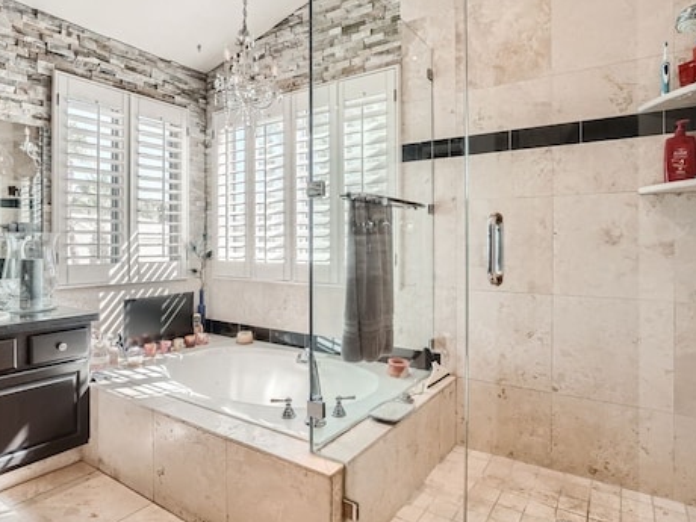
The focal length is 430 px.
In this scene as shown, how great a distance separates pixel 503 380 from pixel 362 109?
5.41 feet

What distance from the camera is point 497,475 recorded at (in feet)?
7.15

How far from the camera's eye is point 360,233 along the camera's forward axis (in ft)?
6.67

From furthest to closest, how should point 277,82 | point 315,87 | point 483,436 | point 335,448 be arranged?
point 277,82, point 483,436, point 315,87, point 335,448

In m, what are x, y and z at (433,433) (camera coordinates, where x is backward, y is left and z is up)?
(-2.17, -0.42, -0.85)

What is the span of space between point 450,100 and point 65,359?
2.53 m

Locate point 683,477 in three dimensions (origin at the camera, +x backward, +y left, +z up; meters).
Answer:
(-1.93, -1.46, -0.94)

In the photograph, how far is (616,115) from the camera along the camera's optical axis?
1.99 m

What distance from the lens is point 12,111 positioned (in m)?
2.48

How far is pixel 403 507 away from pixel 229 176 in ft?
8.42

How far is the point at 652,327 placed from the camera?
1967 mm

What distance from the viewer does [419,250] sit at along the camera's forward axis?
238 centimetres

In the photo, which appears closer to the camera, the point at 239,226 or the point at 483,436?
the point at 483,436

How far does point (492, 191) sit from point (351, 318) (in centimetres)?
104

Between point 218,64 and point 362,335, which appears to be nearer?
point 362,335

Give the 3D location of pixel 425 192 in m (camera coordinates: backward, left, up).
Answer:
(-2.43, -0.44, 0.39)

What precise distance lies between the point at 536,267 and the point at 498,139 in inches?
27.6

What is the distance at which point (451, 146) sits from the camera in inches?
95.0

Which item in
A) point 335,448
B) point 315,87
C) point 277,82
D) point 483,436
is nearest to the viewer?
point 335,448

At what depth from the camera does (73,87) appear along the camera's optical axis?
2.69 metres

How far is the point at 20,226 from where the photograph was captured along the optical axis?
2540 mm

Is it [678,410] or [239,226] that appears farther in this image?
[239,226]

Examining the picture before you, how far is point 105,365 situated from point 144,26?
2258mm
